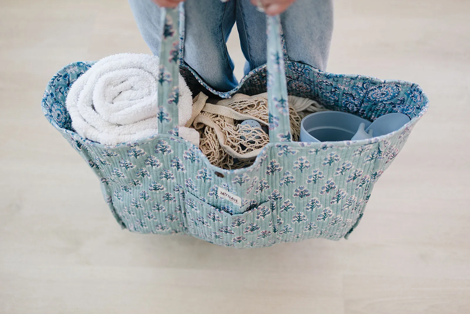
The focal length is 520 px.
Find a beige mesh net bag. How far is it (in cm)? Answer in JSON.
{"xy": [229, 130], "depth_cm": 80.0}
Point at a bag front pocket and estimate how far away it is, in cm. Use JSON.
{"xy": [230, 224], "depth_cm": 77.7}
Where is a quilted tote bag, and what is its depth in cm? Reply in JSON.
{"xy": [256, 189], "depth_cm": 74.7}
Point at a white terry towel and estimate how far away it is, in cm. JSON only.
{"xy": [119, 99], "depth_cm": 76.9}
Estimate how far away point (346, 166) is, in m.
0.729
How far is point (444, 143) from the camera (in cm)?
107.5
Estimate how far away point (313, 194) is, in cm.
76.7
